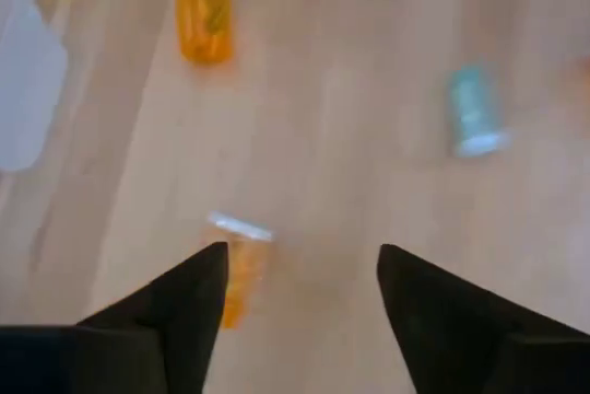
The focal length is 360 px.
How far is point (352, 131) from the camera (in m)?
0.27
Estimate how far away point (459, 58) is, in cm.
27.1
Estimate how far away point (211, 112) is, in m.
0.27
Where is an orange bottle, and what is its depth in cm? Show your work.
Location: (204, 26)
Opposite edges: (178, 32), (231, 32)
Apparent span = 231 - 178 = 53 px
True span ~ 3.9 cm
Depth = focal length * true span / apparent span = 360 * 3.9 / 53 = 26.5 cm
